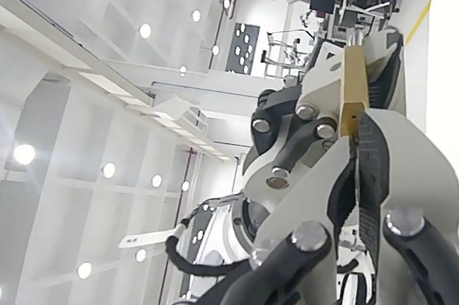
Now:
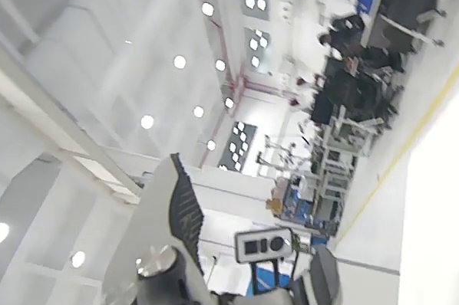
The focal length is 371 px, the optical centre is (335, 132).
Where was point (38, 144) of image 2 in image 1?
[40, 64]
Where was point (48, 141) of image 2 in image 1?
[49, 59]
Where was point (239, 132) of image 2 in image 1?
[242, 34]
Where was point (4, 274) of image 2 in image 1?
[42, 191]
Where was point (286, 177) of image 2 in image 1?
[294, 75]
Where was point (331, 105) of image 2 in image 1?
out of view
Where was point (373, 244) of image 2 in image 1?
hidden
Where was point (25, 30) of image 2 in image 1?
out of view
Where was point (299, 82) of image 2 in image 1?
out of view
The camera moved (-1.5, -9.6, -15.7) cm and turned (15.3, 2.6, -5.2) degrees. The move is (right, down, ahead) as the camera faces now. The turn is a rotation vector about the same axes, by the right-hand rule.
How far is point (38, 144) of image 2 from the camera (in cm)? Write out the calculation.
Match in image 1: (40, 64)
Lens distortion: too large to triangulate
Estimated depth ~ 343.7 cm
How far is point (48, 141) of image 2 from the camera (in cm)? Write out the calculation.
Match in image 1: (49, 59)
Lens distortion: too large to triangulate
Estimated depth ~ 348.6 cm
